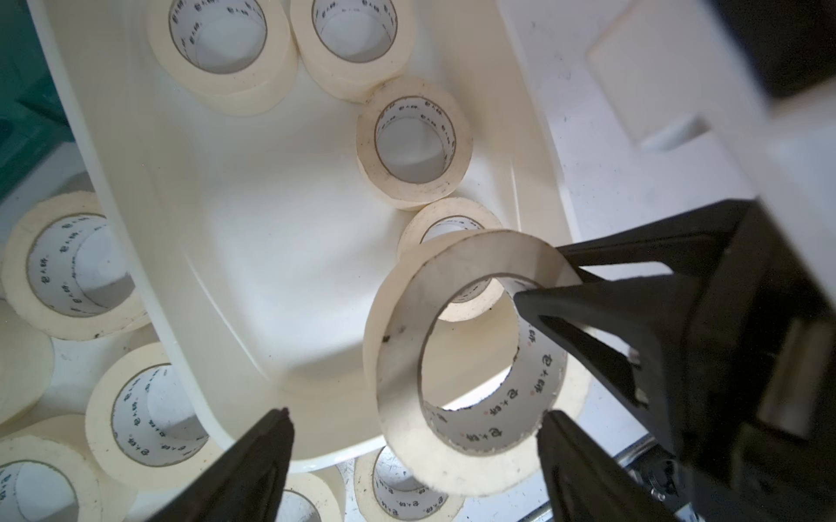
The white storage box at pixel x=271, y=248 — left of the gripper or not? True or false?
true
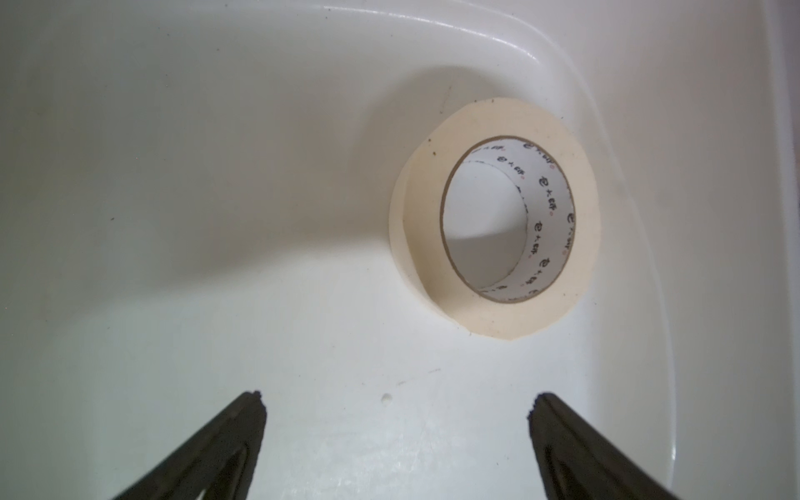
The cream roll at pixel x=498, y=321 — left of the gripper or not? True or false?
false
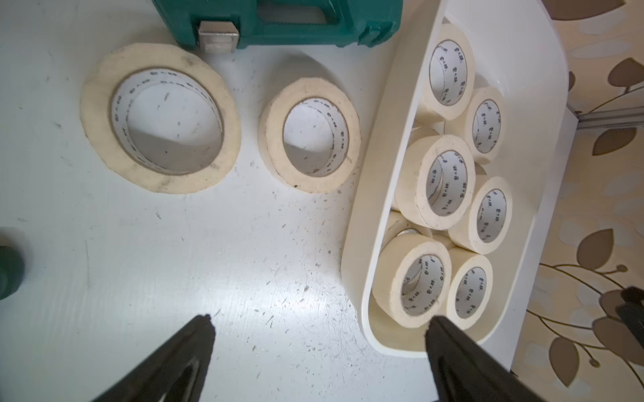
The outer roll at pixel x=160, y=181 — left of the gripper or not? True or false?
true
